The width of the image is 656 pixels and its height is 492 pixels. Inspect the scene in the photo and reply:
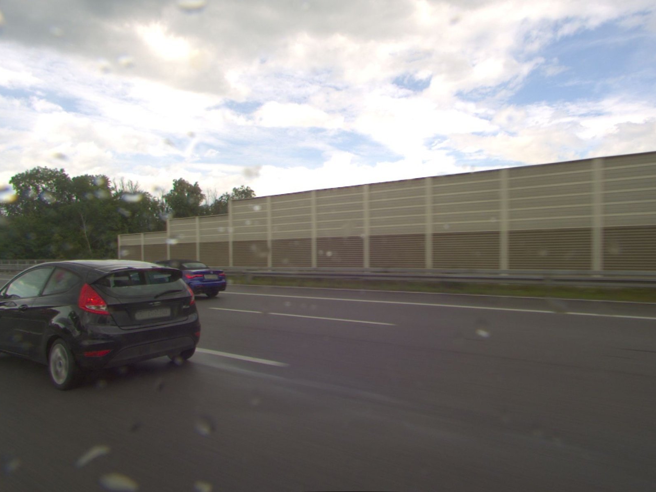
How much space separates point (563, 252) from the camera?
717 inches

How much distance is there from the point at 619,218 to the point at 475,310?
11.1m

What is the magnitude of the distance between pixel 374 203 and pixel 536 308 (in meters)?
14.1

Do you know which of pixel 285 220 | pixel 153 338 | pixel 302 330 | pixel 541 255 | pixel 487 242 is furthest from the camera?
pixel 285 220

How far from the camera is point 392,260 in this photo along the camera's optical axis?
23310mm

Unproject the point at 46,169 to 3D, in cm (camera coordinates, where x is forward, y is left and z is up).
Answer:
(8071, 5387, 1405)

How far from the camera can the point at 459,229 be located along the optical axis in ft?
69.7

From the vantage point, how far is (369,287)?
19.9 metres

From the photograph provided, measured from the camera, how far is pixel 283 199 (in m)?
28.5

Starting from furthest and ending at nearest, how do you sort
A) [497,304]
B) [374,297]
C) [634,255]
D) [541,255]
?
1. [541,255]
2. [634,255]
3. [374,297]
4. [497,304]

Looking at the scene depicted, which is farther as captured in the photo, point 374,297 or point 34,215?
point 34,215

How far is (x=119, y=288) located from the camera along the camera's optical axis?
187 inches

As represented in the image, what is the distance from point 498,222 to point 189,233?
2500cm

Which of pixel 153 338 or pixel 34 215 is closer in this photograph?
pixel 153 338

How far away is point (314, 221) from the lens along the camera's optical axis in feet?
87.6

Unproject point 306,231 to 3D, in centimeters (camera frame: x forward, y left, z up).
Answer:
(2734, 141, 97)

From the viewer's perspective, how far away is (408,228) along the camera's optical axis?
75.4 feet

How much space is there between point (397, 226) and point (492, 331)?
15.8 metres

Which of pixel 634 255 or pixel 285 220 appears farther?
pixel 285 220

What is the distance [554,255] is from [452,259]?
490cm

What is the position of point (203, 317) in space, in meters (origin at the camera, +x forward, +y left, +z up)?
(4.05, 1.22, -0.68)

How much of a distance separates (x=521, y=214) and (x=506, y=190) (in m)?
1.38

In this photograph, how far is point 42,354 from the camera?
490 centimetres
